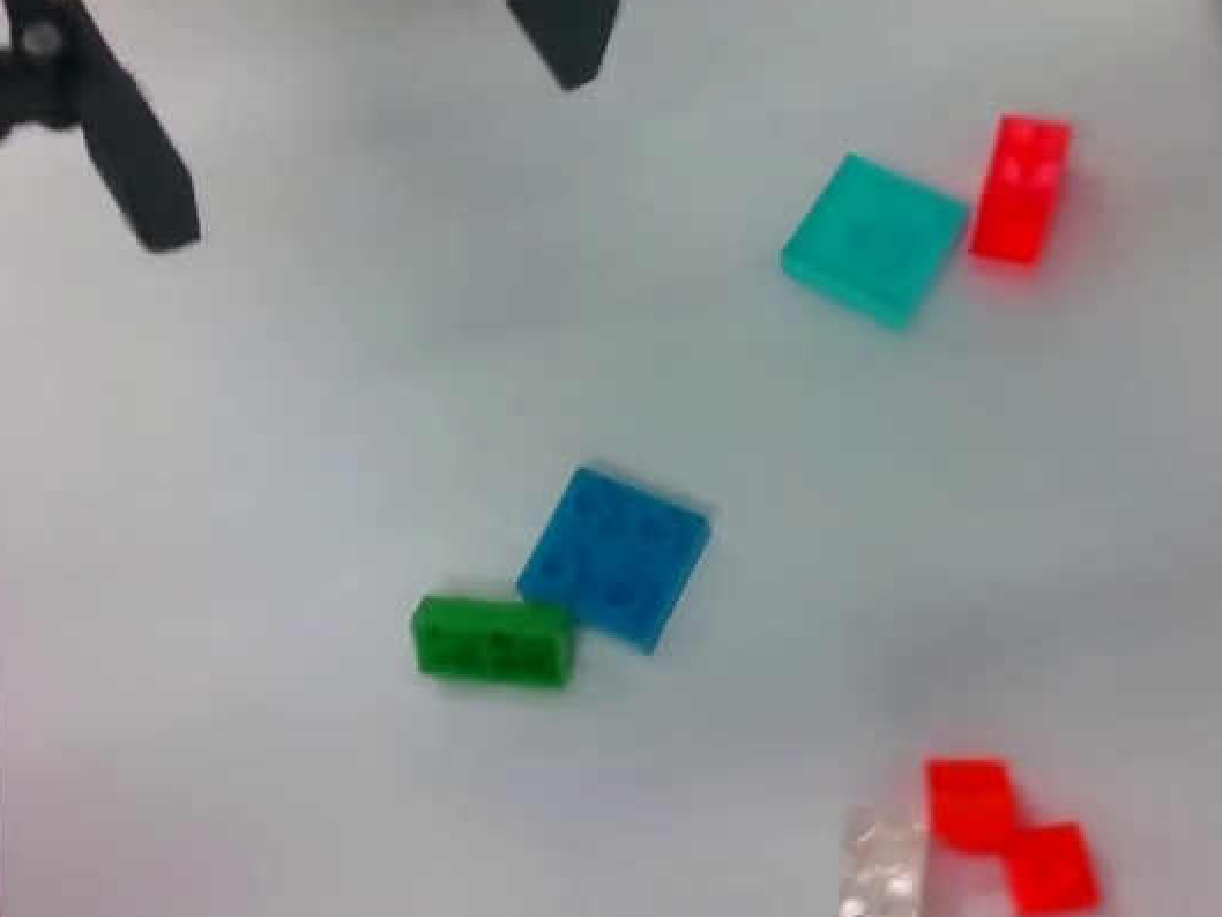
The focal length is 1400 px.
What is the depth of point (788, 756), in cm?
27.9
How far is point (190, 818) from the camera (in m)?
0.290
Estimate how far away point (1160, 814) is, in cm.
26.5
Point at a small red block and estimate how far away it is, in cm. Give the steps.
Location: (1052, 874)
Endpoints: (1008, 880), (1092, 864)
Size in pixels = √((1092 - 1008)² + (880 - 864)²) = 86 px
Real size ≈ 1.5 cm
Distance = focal length · real size / size in pixels = 1400 · 1.5 / 86 = 24.4 cm
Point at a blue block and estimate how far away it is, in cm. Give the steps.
Location: (615, 555)
Endpoints: (548, 525), (683, 590)
Size in pixels = √((683 - 548)² + (590 - 525)²) = 150 px
Real size ≈ 3.2 cm
Distance = focal length · real size / size in pixels = 1400 · 3.2 / 150 = 29.9 cm
